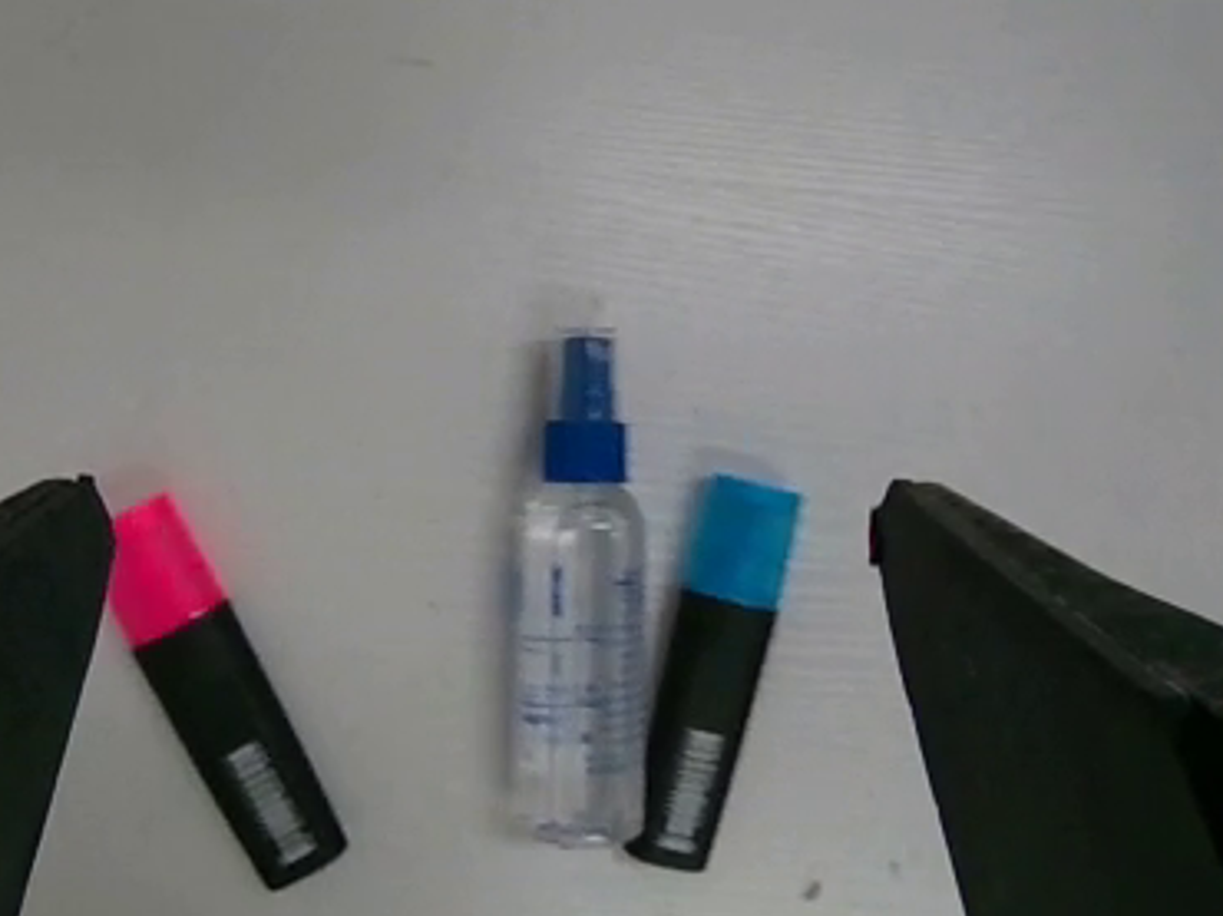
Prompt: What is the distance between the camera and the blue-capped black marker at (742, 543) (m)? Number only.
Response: 0.346

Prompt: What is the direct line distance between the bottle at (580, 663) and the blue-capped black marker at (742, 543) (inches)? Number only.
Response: 2.1

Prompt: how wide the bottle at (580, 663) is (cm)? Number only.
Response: 3.3

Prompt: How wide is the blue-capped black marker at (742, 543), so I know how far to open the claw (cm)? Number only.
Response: 2.5

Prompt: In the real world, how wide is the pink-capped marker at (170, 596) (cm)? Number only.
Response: 2.6

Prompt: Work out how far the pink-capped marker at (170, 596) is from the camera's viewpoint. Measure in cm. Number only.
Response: 32.6

